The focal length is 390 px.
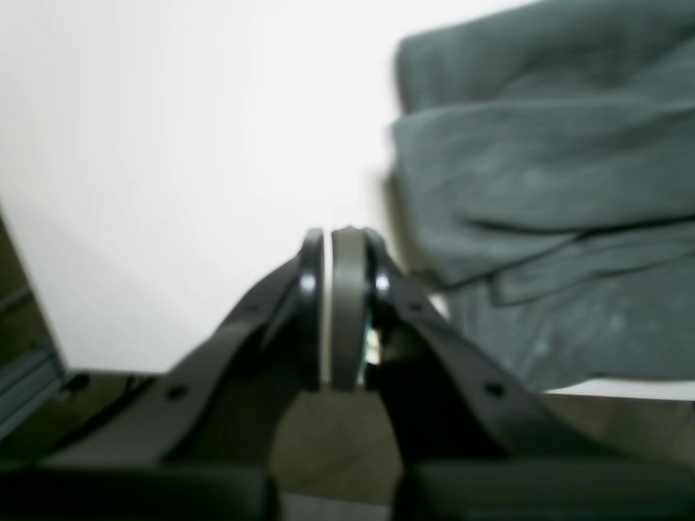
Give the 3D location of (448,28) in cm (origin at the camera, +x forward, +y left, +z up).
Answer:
(13.0, -3.3, 7.6)

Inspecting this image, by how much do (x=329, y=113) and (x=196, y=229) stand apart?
0.082 metres

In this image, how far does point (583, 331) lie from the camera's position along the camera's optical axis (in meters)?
0.167

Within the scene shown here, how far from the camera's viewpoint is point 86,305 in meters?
0.213

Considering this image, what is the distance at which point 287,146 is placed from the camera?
16.1cm

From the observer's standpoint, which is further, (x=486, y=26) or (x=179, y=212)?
(x=179, y=212)

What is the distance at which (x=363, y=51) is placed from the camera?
14.2cm

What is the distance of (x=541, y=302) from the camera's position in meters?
0.166

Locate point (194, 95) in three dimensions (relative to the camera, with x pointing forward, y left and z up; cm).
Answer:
(16.0, 6.3, 6.8)

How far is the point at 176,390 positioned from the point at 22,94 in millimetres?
186

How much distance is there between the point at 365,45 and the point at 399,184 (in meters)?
0.051

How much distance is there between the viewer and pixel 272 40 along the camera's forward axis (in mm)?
147

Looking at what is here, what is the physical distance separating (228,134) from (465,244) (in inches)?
4.20

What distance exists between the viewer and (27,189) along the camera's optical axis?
19.1cm

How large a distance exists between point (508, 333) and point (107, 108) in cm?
19.9

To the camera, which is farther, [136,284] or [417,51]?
[136,284]

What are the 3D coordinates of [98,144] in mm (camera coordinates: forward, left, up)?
(175, 113, 52)

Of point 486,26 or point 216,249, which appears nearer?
point 486,26

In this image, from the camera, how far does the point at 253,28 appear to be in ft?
0.483

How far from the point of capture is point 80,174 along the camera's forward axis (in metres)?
0.183

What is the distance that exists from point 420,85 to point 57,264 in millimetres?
203
